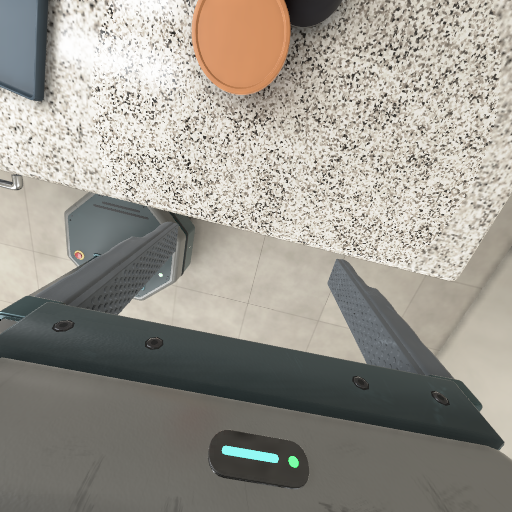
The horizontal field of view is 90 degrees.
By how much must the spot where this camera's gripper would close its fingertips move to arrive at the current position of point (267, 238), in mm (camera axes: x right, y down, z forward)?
(63, -94, 1176)

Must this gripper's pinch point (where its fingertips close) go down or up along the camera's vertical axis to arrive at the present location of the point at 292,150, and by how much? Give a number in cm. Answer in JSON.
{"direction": "up", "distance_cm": 15.6}

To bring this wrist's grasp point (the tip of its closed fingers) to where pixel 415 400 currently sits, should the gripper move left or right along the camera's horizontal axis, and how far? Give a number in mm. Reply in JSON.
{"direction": "right", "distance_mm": 44}

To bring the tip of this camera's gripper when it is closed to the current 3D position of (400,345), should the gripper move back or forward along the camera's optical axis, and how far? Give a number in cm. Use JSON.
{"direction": "back", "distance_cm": 9.5}

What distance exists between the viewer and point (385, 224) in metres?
0.407

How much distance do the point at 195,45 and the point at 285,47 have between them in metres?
0.105

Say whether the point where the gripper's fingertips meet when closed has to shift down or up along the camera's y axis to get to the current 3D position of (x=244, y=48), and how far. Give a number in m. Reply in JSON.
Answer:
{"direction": "up", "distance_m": 0.241}

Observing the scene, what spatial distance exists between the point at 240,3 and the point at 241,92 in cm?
8.4

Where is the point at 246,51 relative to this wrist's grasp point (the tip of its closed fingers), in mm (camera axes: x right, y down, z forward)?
(-11, -238, 89)

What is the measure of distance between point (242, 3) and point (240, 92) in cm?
8.4

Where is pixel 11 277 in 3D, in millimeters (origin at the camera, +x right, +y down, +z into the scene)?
(-1581, 139, 1643)

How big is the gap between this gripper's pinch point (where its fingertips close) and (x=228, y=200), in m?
0.230

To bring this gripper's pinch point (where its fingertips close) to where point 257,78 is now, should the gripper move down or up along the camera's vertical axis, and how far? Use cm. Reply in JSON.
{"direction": "up", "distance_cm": 21.3}

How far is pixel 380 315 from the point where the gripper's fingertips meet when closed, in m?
0.104

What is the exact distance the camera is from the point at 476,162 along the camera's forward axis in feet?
1.188

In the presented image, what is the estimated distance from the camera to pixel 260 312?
1.577 meters

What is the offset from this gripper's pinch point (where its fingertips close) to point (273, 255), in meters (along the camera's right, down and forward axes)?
(0.098, -0.002, 1.212)

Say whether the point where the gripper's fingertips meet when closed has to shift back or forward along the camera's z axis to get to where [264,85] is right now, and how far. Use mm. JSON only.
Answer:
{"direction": "forward", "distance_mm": 100}

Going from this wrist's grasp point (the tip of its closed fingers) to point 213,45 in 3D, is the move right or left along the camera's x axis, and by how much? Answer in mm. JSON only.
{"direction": "left", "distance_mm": 50}

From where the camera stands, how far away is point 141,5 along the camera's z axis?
1.071 feet
